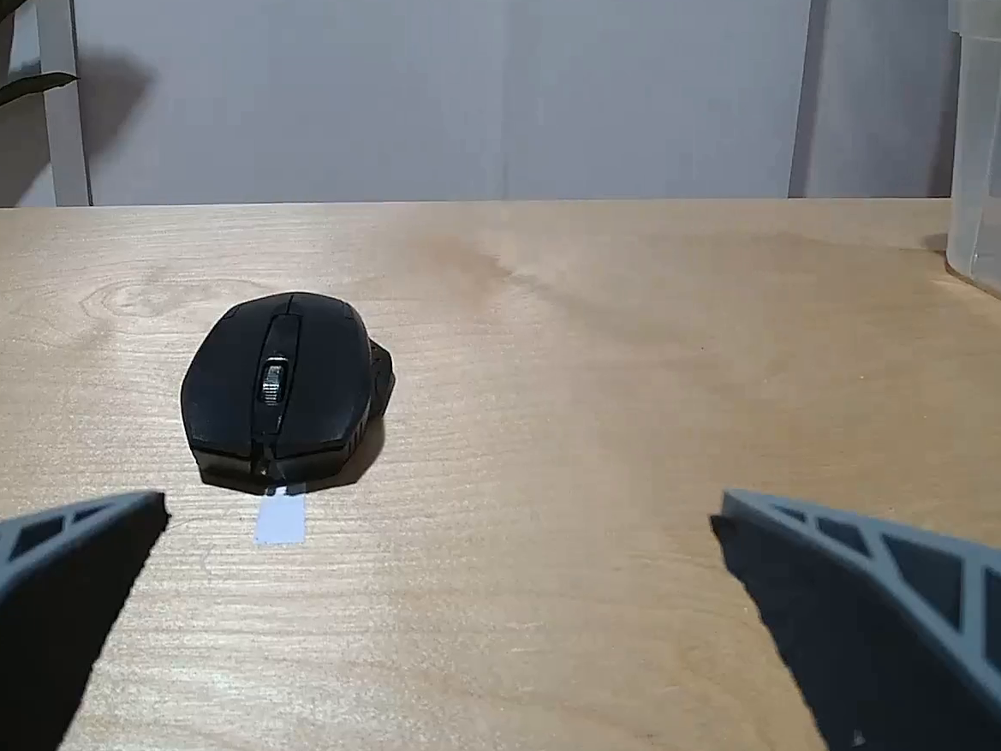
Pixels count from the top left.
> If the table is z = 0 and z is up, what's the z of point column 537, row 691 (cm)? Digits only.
0.0
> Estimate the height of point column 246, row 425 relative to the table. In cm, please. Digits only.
2.0
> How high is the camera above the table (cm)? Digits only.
14.6
